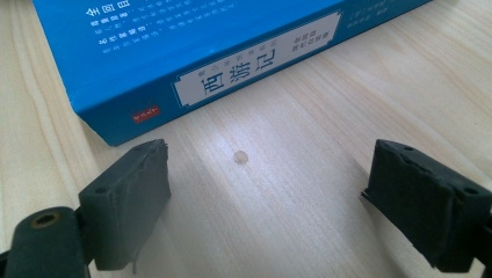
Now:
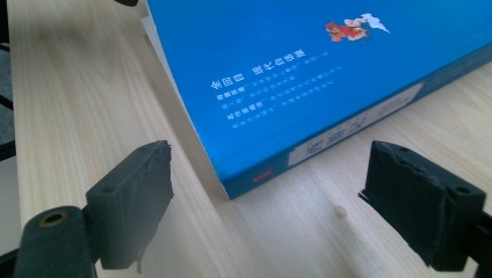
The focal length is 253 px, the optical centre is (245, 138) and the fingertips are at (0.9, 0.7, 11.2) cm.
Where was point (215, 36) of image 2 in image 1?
out of view
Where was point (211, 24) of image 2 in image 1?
out of view
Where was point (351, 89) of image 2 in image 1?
[254, 13]
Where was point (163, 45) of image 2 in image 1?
out of view
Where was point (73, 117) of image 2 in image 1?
out of view
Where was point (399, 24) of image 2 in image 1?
out of view
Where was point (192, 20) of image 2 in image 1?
out of view
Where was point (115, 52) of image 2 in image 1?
out of view
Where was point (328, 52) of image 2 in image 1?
out of view
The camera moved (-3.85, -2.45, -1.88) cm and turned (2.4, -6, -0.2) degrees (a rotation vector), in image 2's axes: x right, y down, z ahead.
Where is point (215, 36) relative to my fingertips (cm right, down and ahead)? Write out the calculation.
In image 1: out of view, so can't triangulate
Depth by eye: about 14.9 cm
Right of the camera = (x - centre x) * depth / focal length = (215 - 245) * 14.9 / 253 = -1.8 cm
Down from the camera = (y - centre y) * depth / focal length = (36 - 138) * 14.9 / 253 = -6.0 cm
From the fingertips = (right, down, depth) - fingertips = (-1.8, -6.0, 14.9) - (0.9, 0.7, 11.2) = (-2.7, -6.7, 3.7) cm
If I closed now, would that point be between the fingertips? no
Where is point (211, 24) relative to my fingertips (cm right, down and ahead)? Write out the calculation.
In image 1: out of view, so can't triangulate
Depth by eye: about 15.3 cm
Right of the camera = (x - centre x) * depth / focal length = (211 - 245) * 15.3 / 253 = -2.1 cm
Down from the camera = (y - centre y) * depth / focal length = (24 - 138) * 15.3 / 253 = -6.9 cm
From the fingertips = (right, down, depth) - fingertips = (-2.1, -6.9, 15.3) - (0.9, 0.7, 11.2) = (-3.0, -7.6, 4.1) cm
If I closed now, would that point be between the fingertips? no
